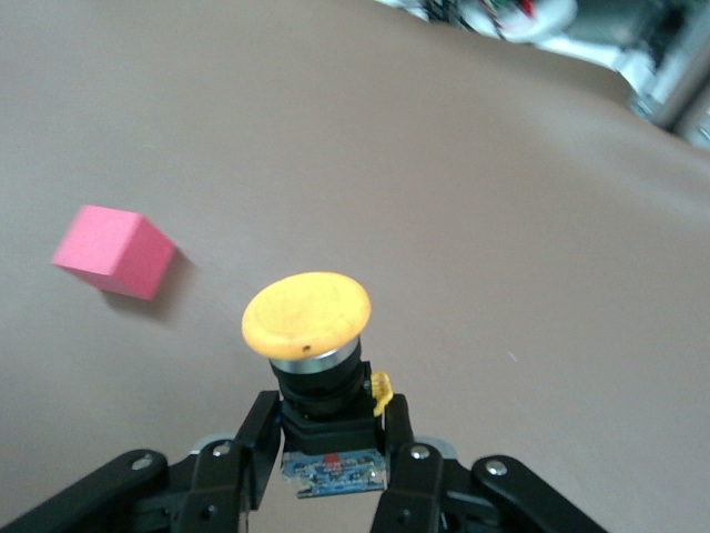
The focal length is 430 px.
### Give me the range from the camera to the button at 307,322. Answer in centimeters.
around 11.7 cm

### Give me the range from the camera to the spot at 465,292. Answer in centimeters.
around 35.9 cm

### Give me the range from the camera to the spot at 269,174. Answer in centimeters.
around 43.6 cm

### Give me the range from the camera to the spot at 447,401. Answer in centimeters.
around 32.6 cm

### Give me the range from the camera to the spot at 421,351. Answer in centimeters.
around 34.4 cm

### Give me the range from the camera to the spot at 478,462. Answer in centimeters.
around 11.1 cm

